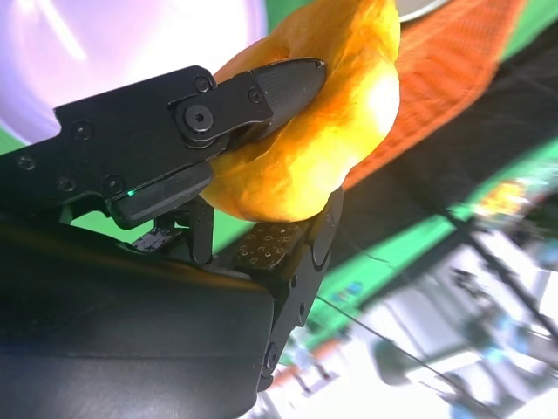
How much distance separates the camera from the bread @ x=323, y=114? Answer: around 4.0 in
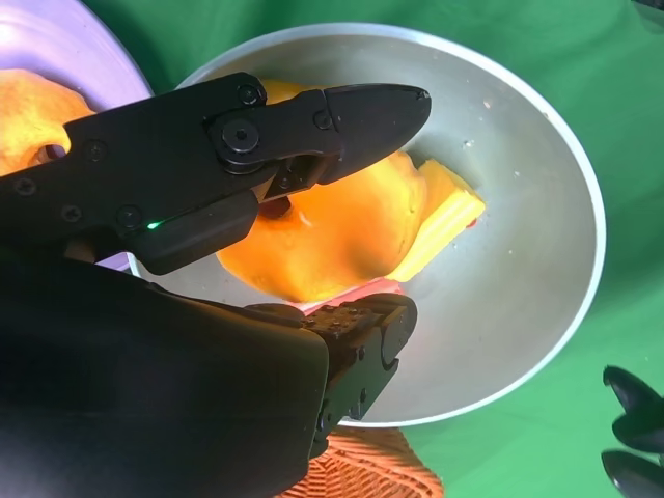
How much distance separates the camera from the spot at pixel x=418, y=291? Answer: around 10.2 in
